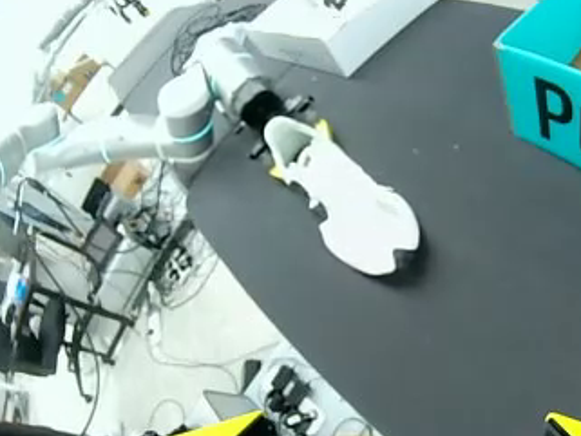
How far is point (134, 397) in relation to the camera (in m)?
1.953

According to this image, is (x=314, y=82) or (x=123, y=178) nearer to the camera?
(x=314, y=82)

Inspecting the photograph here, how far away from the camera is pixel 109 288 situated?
2.064m

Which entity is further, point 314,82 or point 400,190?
point 314,82

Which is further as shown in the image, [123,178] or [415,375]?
[123,178]

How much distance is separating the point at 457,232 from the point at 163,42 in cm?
209.3

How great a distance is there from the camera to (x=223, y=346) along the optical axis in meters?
1.663

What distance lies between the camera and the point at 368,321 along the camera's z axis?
0.451 m

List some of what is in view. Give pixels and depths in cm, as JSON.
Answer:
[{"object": "sneaker", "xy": [352, 205], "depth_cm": 44.9}]

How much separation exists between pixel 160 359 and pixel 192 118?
1603 mm

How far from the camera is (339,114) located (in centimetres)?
66.9

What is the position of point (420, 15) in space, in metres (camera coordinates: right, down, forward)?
(0.235, -0.440, 0.701)

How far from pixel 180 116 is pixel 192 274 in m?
1.430

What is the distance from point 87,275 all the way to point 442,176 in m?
2.242

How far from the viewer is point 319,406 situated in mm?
1116

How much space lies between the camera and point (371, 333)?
441 mm

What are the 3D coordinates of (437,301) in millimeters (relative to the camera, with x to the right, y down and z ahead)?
(166, 95, 408)

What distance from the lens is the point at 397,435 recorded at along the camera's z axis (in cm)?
36.5
